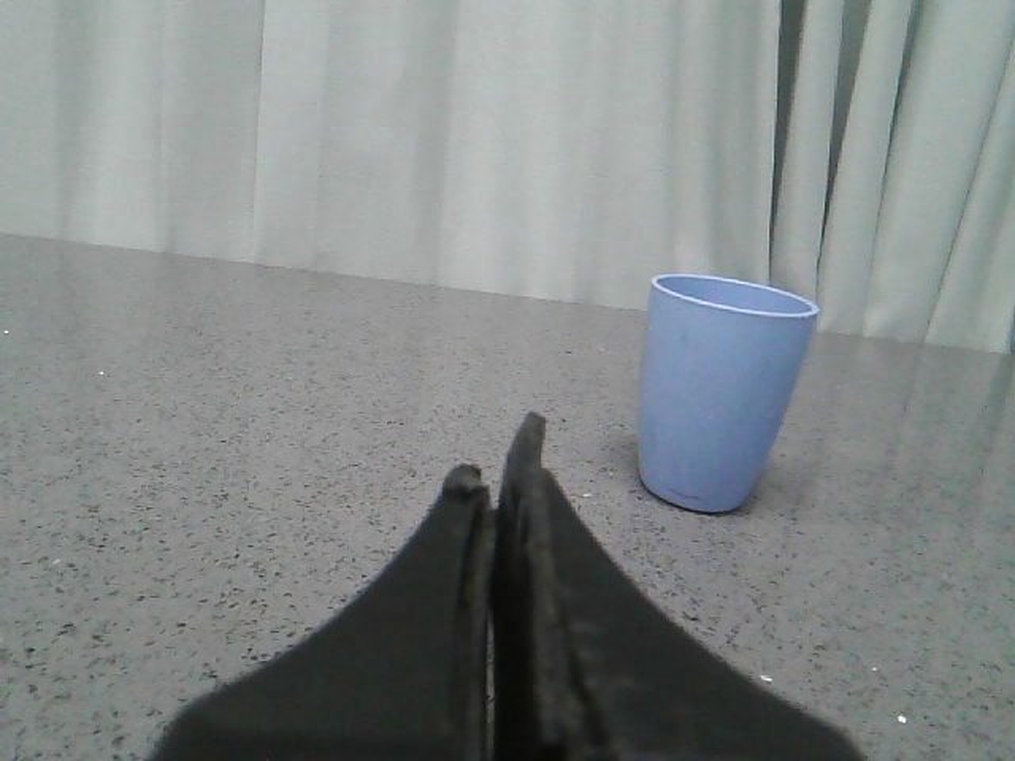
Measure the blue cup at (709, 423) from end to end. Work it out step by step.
True span ≈ 12.1 cm
Opposite edges: (692, 510), (738, 281)
Apparent span = √((738 − 692)² + (510 − 281)²) = 234 px
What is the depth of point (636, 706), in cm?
6.2
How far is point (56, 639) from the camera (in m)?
0.244
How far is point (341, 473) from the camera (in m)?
0.374
